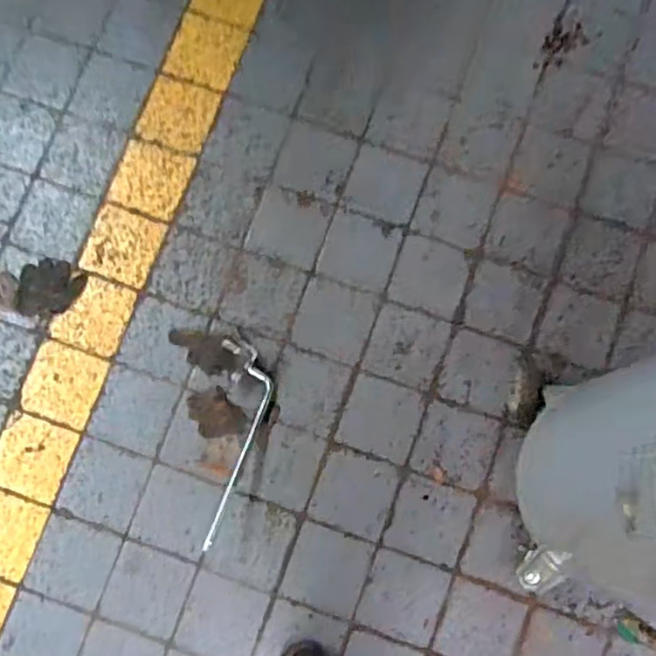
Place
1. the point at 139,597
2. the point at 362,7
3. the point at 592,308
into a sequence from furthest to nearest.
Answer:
the point at 362,7 → the point at 592,308 → the point at 139,597

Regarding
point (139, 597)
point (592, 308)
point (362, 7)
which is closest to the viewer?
point (139, 597)

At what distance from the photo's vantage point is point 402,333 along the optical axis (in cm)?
131.3

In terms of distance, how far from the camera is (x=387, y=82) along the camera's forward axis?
4.591 ft

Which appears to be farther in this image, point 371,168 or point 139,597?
point 371,168

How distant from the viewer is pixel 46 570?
1211 mm

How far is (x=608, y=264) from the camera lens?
52.40 inches

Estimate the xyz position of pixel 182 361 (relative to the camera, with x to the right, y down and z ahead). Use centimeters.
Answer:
(-29.4, 7.7, 130.4)

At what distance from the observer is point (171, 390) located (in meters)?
1.29

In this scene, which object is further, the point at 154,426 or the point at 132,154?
the point at 132,154

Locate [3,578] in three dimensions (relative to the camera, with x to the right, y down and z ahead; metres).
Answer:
(-0.627, 0.491, 1.203)

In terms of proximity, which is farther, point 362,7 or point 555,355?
point 362,7

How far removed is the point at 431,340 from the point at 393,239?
0.740 ft

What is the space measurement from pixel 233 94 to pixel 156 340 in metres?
0.56

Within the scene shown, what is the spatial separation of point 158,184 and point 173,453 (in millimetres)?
570

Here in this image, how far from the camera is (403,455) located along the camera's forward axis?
1247mm

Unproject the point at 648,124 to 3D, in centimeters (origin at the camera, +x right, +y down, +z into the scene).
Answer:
(66.7, -41.1, 139.3)

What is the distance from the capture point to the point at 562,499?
1.18m

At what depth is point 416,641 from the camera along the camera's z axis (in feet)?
3.79

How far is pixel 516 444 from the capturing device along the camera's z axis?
3.945 ft

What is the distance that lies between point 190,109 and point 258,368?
1.922 ft

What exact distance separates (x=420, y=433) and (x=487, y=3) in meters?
0.94

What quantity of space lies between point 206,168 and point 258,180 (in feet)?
0.39
